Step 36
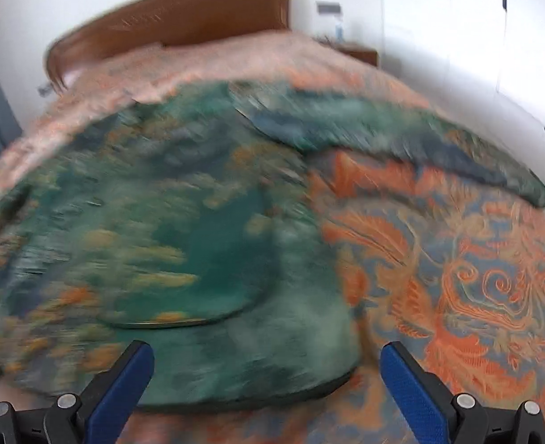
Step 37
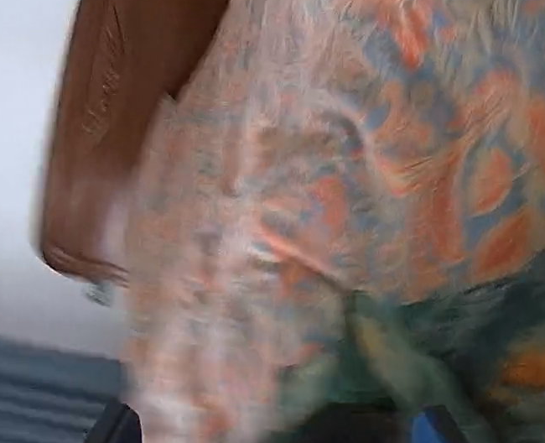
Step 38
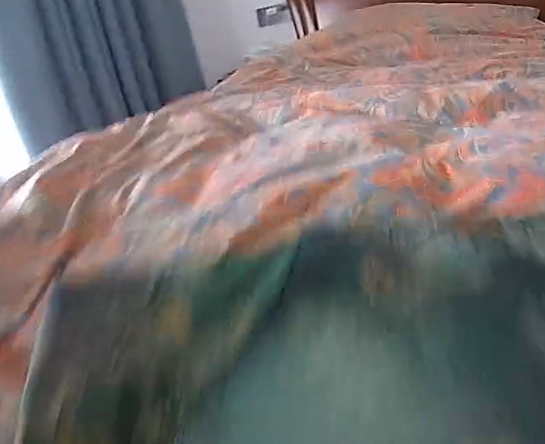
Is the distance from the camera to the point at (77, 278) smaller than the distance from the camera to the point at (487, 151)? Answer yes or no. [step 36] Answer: yes
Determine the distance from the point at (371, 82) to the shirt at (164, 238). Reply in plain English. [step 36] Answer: They're about 49.4 cm apart.
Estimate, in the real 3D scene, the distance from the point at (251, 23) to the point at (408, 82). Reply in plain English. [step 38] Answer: 149.8 cm or so.
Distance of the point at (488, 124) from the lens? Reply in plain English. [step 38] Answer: 64.7 cm, roughly.
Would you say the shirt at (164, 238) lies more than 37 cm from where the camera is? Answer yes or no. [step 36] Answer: no
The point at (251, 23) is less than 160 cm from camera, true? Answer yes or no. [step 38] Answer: no
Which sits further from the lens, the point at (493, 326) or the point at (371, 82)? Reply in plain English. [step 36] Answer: The point at (371, 82) is the farther one.
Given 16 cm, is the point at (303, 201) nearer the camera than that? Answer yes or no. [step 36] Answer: no
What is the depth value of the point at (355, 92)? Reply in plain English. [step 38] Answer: 82.3 cm or so.
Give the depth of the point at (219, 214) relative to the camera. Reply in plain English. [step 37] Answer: 97.3 cm.
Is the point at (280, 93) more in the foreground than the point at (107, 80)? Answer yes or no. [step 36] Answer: yes
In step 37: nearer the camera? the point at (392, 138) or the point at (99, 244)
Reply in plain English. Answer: The point at (392, 138) sits closer.
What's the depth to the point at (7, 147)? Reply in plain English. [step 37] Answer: Its depth is about 194.9 cm.
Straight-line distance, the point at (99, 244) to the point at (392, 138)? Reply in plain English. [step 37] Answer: About 190.0 cm, straight-line.
